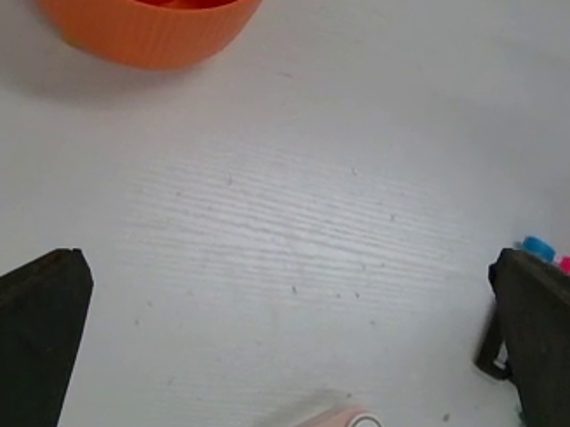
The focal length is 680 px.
Operator: Report the depth value at point (30, 363). Use centimeters.
Robot: 12.4 centimetres
Operator: Which of point (351, 78) and point (174, 197) is the camera farther from?
Robot: Point (351, 78)
Operator: Which sits closer to the camera, point (47, 33) or point (49, 401), in this frame?
Robot: Point (49, 401)
Operator: depth from camera for point (344, 111)
Use centimeters.
Robot: 47.3 centimetres
Operator: How far away does point (532, 117) sit from the point where this was shot? Use centimeters.
Robot: 53.2 centimetres
